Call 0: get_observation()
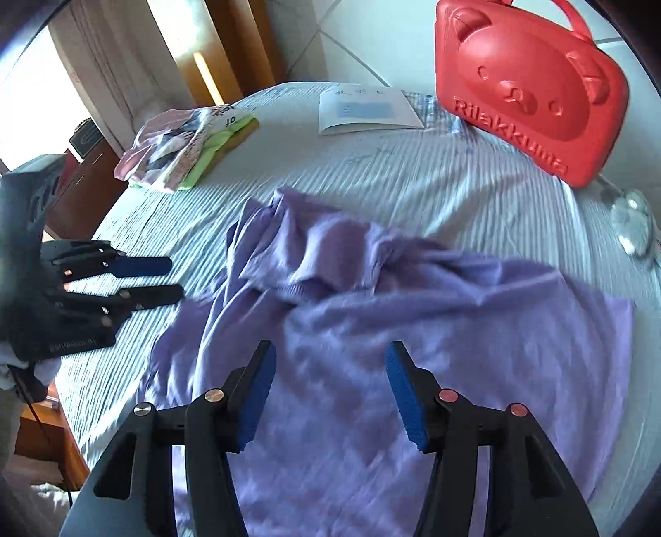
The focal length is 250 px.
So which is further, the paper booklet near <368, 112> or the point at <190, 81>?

point at <190, 81>

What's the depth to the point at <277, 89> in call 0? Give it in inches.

20.2

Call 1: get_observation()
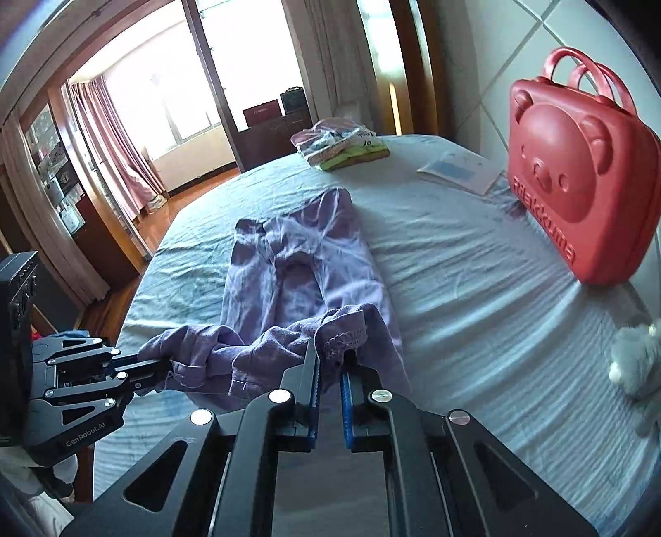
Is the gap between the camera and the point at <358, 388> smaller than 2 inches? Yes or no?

no

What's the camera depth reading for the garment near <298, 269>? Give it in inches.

13.9

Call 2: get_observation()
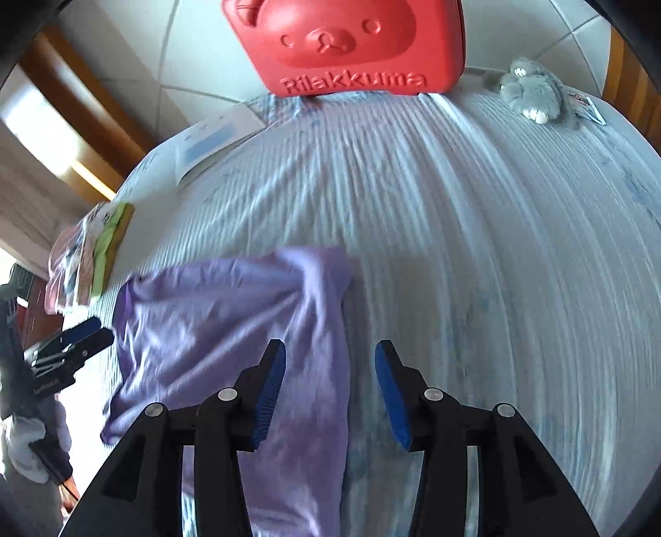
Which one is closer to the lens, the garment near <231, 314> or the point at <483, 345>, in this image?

point at <483, 345>

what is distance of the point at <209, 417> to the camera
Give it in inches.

2.5

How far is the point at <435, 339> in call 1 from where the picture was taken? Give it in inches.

9.4

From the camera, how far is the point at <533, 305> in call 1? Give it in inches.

9.0

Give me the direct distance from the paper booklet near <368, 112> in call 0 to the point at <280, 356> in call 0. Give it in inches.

15.3

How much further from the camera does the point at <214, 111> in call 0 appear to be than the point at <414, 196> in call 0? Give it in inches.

2.3

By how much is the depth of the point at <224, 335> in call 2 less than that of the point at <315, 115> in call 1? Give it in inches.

51.5

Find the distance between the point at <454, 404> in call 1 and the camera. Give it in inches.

7.4

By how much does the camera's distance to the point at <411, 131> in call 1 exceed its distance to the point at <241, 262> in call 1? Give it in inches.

20.1

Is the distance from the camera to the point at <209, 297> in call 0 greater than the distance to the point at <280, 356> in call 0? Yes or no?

yes

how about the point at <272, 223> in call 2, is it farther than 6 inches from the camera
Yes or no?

yes

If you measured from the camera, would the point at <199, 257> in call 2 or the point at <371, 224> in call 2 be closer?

point at <371, 224> in call 2

